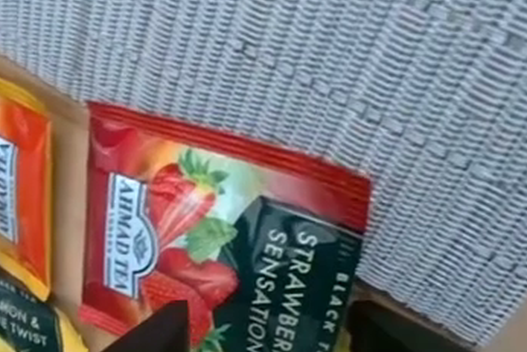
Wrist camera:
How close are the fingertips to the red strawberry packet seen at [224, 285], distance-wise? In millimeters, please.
About 16 millimeters straight-line.
